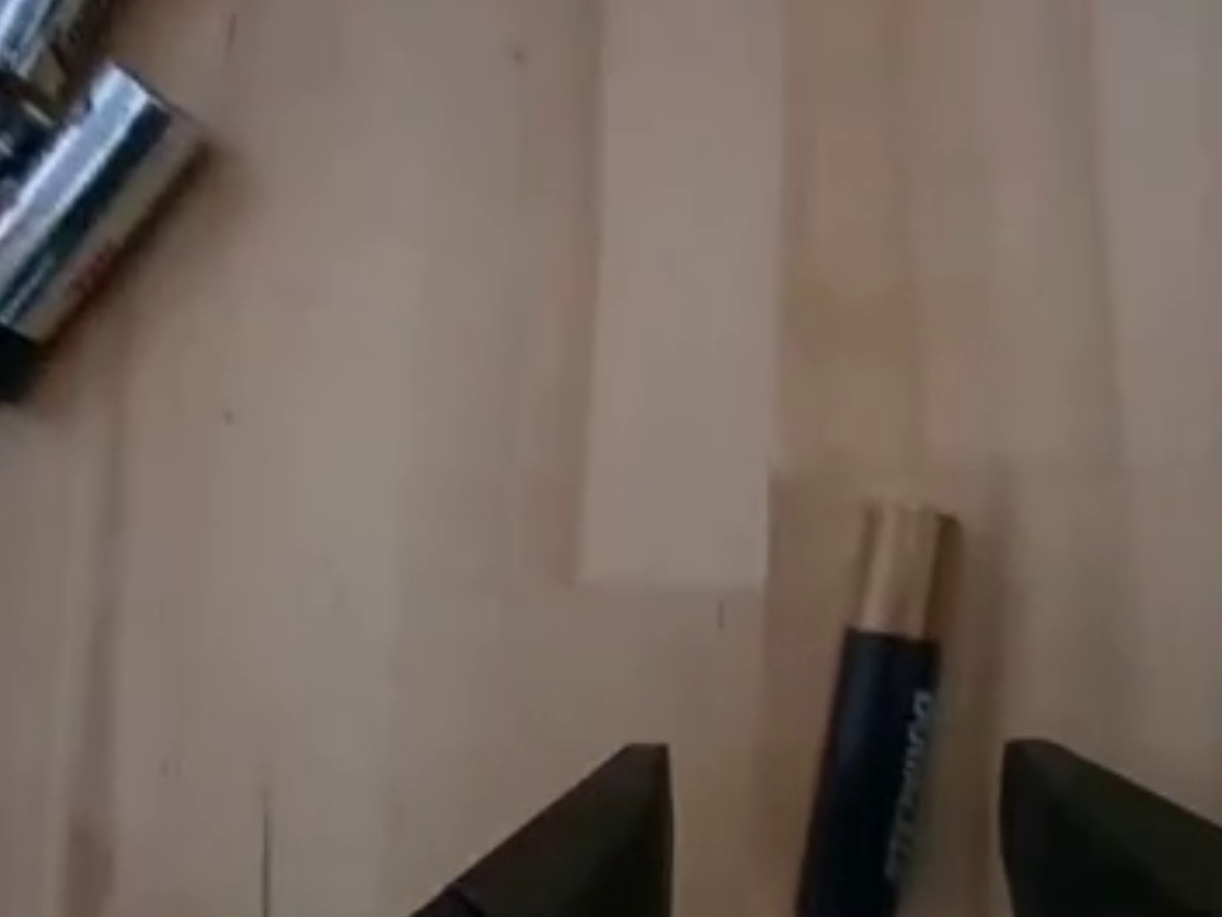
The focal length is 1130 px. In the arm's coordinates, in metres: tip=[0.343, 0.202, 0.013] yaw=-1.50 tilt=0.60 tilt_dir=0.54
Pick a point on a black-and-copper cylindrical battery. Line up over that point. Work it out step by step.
Black-and-copper cylindrical battery: pixel (893, 658)
Spot straight below the gripper: (829, 796)
Error right in the image ≈ 0.007 m
Error up in the image ≈ 0.014 m
Image right, in the arm's axes = (cos(yaw), sin(yaw)) = (cos(-1.50), sin(-1.50)) = (0.071, -0.997)
Image up, in the arm's axes = (-sin(yaw), cos(yaw)) = (0.997, 0.071)
Move = error right × image right + error up × image up = 0.007 × (0.071, -0.997) + 0.014 × (0.997, 0.071) = (0.014, -0.006) m
Target = tip + move = (0.343, 0.202) + (0.014, -0.006) = (0.357, 0.196) m
Distance to move = √(0.014² + (-0.006)²) = 0.015 m
Lined up before moving (within 0.02 m)? 0.015 < 0.02, so yes
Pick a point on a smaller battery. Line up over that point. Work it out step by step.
Smaller battery: pixel (53, 32)
Spot straight below the gripper: (829, 796)
Error right in the image ≈ -0.105 m
Error up in the image ≈ 0.103 m
Image right, in the arm's axes = (cos(yaw), sin(yaw)) = (cos(-1.50), sin(-1.50)) = (0.071, -0.997)
Image up, in the arm's axes = (-sin(yaw), cos(yaw)) = (0.997, 0.071)
Move = error right × image right + error up × image up = -0.105 × (0.071, -0.997) + 0.103 × (0.997, 0.071) = (0.095, 0.112) m
Target = tip + move = (0.343, 0.202) + (0.095, 0.112) = (0.438, 0.314) m
Distance to move = √(0.095² + 0.112²) = 0.147 m
Lined up before moving (within 0.02 m)? 0.147 ≥ 0.02, so no
